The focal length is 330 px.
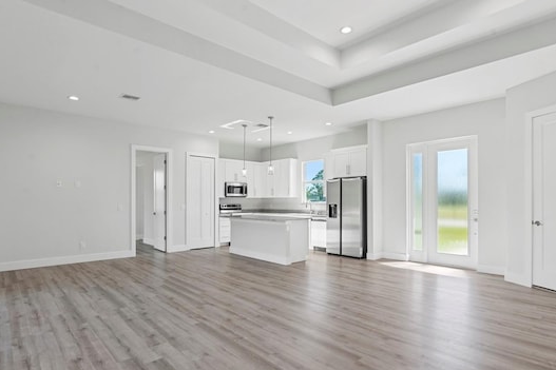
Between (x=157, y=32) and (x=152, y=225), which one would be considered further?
(x=152, y=225)

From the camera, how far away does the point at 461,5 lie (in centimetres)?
359

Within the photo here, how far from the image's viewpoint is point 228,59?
4260 mm

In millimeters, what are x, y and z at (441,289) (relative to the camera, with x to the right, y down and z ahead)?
(2192, 1405, 4352)

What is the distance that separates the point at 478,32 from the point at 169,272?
17.8 feet

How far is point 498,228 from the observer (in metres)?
5.34

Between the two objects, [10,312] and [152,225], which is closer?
[10,312]

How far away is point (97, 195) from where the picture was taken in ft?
21.3

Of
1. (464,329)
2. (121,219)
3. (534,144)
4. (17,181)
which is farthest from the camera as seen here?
(121,219)

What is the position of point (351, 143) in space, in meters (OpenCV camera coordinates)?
(1.73, -0.96, 7.77)

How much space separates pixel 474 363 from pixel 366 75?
401 cm

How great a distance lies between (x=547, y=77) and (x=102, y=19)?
5.39 meters

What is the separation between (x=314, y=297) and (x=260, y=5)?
11.2 feet

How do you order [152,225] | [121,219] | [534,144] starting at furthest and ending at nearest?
[152,225] > [121,219] > [534,144]

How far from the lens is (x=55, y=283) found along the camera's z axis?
4.65 metres

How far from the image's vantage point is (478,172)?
560 centimetres

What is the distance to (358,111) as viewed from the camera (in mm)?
6042

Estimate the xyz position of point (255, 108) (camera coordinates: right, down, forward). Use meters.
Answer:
(-0.40, -1.36, 5.87)

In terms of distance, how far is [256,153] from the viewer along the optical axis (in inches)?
401

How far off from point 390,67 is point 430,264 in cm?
364

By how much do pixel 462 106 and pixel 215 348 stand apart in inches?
221

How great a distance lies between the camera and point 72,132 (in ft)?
20.6

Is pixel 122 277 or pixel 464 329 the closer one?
pixel 464 329
